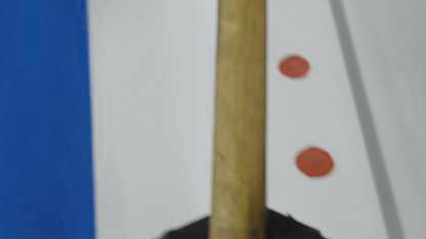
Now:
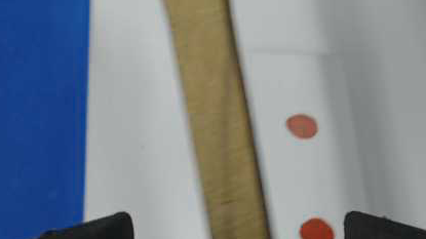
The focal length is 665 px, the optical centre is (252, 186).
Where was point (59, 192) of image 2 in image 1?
[62, 68]
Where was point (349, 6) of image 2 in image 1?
out of view
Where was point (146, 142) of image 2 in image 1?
[135, 23]
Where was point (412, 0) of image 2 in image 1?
out of view
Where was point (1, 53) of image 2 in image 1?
out of view
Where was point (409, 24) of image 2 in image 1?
out of view
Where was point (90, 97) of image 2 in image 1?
out of view
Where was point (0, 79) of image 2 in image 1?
out of view
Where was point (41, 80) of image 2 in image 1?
out of view
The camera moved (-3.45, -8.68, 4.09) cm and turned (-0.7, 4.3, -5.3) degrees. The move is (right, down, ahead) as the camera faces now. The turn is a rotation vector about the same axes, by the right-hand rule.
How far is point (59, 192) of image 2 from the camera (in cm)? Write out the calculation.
Match in image 1: (62, 68)
Lens distortion: small
Corrected for the turn = (62, 68) rotated by (0.7, -4.3, 5.3) degrees = (19, 37)
Parallax in y = 37 − 192 = -155 px
Pixels from centre = 37 − 186 = -149 px
Depth = (focal length × move down − pixels from centre × move ahead) ÷ parallax = (665 × (-8.68) − (-149) × 4.09) ÷ (-155) = (-5772.2 − (-609.41)) ÷ (-155) = -5162.79 ÷ (-155) = 33.3 cm
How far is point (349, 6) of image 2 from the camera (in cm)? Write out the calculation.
Match in image 1: out of view, so can't triangulate
Estimated depth ≈ 40.2 cm
